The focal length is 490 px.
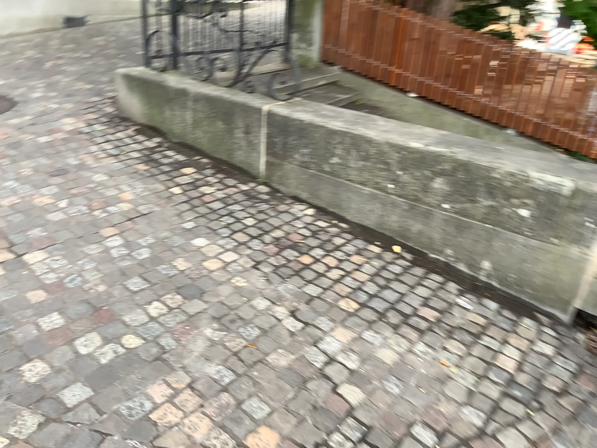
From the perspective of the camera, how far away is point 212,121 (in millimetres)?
3643

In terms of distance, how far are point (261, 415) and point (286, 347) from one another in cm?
39

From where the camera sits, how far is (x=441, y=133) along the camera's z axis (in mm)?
2969

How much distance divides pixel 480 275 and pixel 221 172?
191 cm

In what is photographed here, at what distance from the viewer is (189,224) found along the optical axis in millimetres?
2934

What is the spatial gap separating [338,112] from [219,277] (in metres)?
1.45

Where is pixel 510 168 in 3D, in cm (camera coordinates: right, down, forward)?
(111, -29, 254)

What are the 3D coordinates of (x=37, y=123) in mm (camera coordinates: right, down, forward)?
(-2038, -799, 3928)

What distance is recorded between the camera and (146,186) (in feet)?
10.8

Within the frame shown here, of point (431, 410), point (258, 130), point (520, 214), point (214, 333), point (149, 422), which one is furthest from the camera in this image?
point (258, 130)

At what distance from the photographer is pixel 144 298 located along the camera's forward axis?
225cm

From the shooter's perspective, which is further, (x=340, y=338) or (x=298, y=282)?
(x=298, y=282)

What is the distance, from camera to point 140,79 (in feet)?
13.3

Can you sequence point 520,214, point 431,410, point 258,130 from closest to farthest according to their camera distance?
point 431,410
point 520,214
point 258,130

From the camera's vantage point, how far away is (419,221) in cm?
291

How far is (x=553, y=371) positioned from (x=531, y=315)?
0.41 m

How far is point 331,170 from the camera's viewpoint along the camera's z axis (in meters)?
3.16

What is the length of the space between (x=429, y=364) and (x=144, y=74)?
126 inches

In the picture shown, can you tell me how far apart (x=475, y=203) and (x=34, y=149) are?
116 inches

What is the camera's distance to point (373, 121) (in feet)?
10.2

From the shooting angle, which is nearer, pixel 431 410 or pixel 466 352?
pixel 431 410

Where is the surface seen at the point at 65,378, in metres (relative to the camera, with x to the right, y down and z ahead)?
(-0.83, 0.56, 1.79)
